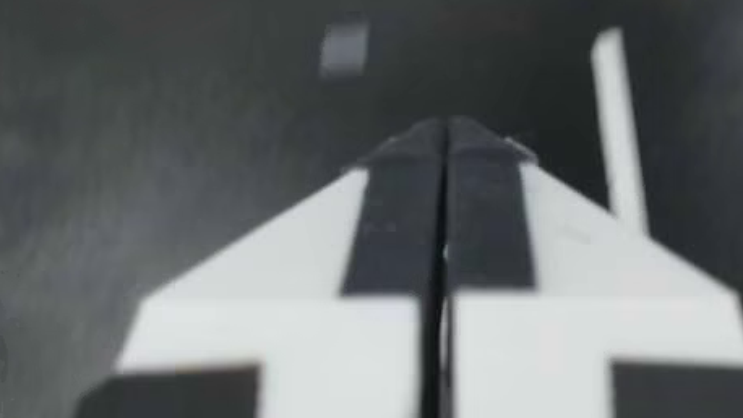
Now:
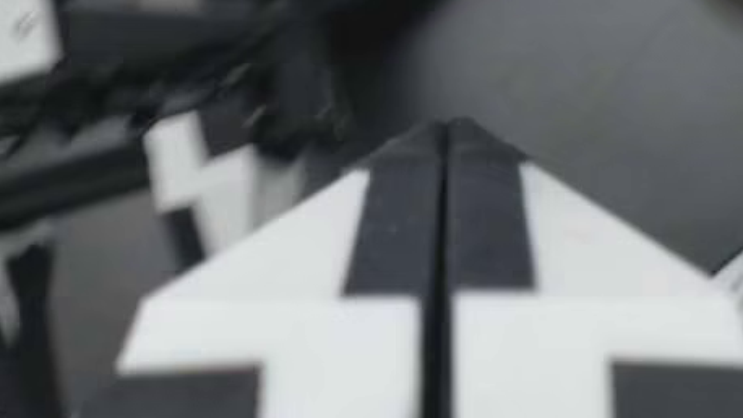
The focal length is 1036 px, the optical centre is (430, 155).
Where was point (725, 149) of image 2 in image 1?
out of view
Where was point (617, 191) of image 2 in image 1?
out of view
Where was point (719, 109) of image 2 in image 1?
out of view
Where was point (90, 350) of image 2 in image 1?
out of view
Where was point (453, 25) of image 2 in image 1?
out of view
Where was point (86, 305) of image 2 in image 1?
out of view
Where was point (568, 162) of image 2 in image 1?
out of view
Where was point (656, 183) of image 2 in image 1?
out of view
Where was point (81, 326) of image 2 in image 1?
out of view
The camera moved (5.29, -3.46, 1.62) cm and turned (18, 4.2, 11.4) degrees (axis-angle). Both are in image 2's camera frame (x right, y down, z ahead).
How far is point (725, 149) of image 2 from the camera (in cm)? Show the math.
In image 1: out of view, so can't triangulate
Depth ≈ 45.2 cm
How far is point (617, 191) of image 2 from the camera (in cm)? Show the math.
In image 1: out of view, so can't triangulate
Depth ≈ 45.1 cm
